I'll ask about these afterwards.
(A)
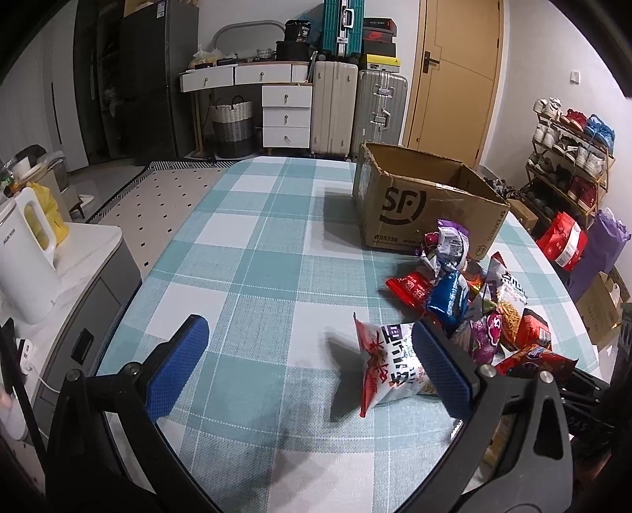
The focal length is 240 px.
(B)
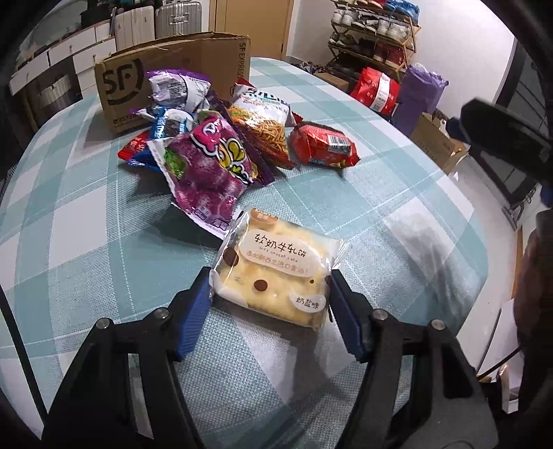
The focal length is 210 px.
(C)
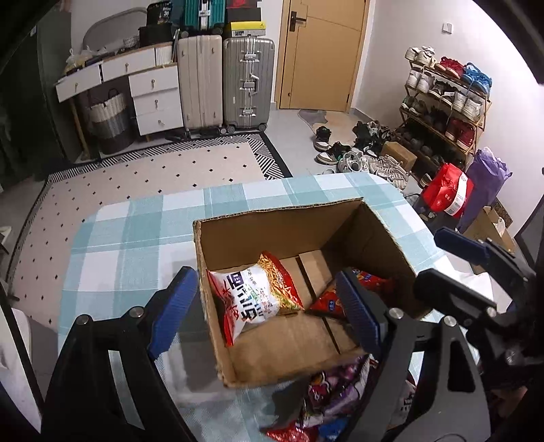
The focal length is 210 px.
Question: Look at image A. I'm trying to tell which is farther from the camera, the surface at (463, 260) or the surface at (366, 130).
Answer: The surface at (366, 130).

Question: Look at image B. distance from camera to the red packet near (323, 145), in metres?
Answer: ~0.20 meters.

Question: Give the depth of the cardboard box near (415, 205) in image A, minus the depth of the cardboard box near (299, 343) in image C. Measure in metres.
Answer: 0.06 meters.

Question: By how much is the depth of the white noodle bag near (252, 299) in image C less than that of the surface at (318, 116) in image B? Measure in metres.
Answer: 0.09 meters.

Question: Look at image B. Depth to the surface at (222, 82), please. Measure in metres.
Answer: ~0.24 meters.

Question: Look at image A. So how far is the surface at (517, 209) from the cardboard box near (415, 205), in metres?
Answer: ~1.53 meters.

